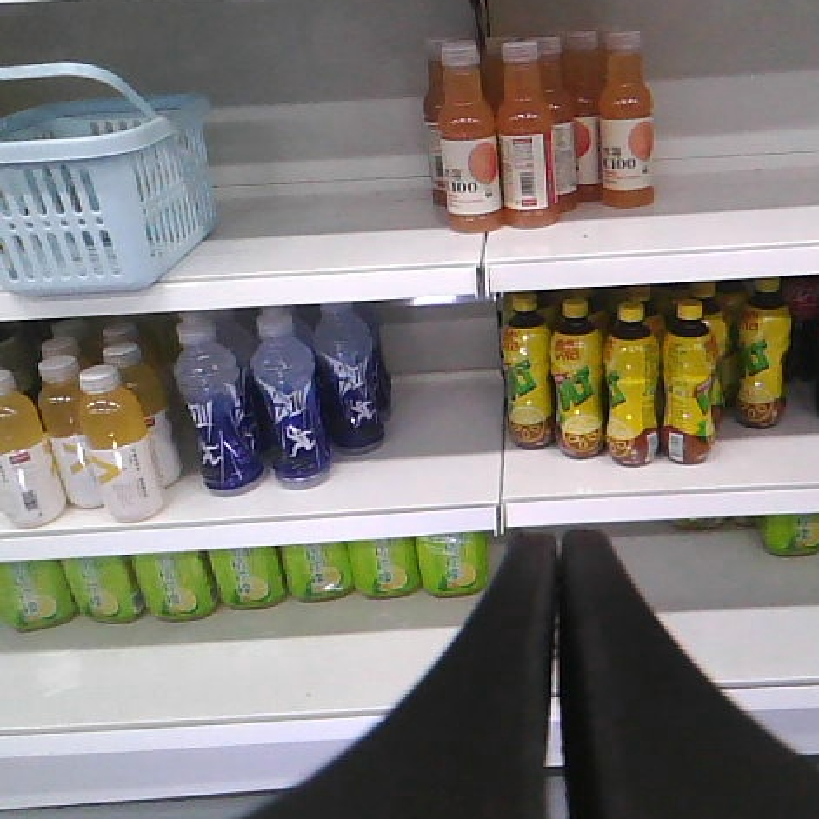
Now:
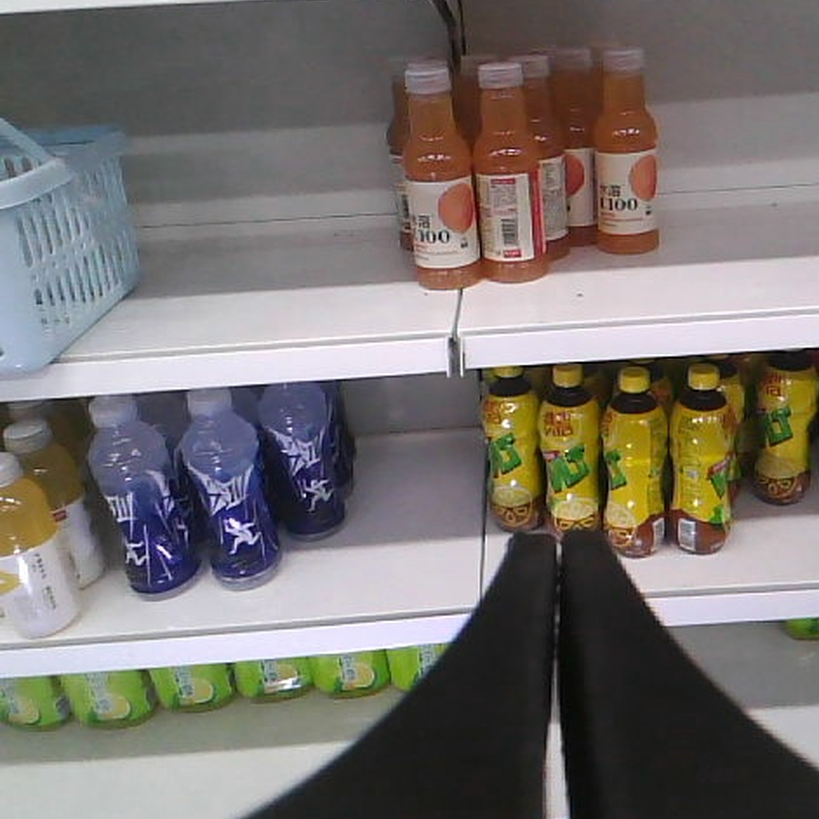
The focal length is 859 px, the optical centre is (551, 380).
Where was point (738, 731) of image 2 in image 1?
on the gripper
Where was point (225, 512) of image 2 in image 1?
[287, 420]
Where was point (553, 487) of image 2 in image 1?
[563, 406]
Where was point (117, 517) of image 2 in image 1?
[197, 423]
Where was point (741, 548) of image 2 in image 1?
[723, 460]
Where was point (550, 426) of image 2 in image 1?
[560, 352]
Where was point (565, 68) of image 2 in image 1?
[575, 47]
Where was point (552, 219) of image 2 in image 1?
[563, 176]
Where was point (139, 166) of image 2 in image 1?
[215, 133]
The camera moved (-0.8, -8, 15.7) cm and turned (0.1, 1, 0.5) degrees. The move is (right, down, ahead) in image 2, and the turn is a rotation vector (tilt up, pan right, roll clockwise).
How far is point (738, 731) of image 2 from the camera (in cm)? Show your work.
Match in image 1: it moves with the camera, so can't triangulate
Depth ≈ 7.2 cm
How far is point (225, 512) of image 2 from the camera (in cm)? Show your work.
Match in image 1: (287, 420)
Lens distortion: small
Corrected for the turn = (287, 420) rotated by (-0.1, -1, -0.5) degrees = (271, 424)
Shift in y = 424 − 512 = -88 px
Pixels from centre = 424 − 380 = 44 px
Depth = (focal length × move down − pixels from centre × move ahead) ÷ shift = (859 × (-8) − 44 × 15.7) ÷ (-88) = (-6872 − 690.8) ÷ (-88) = -7562.8 ÷ (-88) = 85.9 cm
